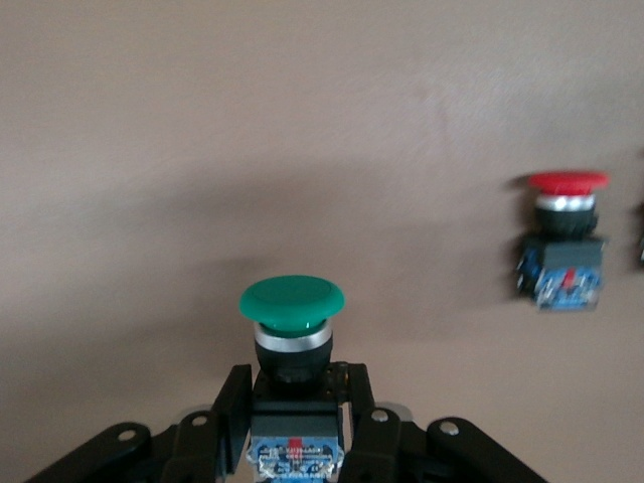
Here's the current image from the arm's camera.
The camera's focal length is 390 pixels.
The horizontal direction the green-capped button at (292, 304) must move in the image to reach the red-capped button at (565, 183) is right.
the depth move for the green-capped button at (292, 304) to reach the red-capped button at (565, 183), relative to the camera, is farther
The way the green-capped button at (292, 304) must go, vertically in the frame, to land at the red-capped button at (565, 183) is up.
